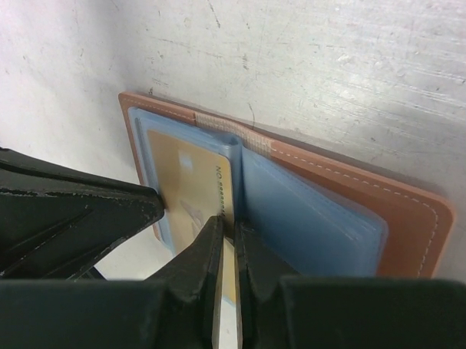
Query: Along the approach axis, how far is the card at column 191, row 169 ahead of the jaws? Reply in plain English.
Result: 19 mm along the approach axis.
Query: Should the hand be moved left or right to match up with the card at column 191, row 169? Reply in plain English.
Result: My answer: left.
Query: Side of the tan-brown cover at column 418, row 212 with respect to the end effector: left or right? Reply in plain English.
Result: Should be right.
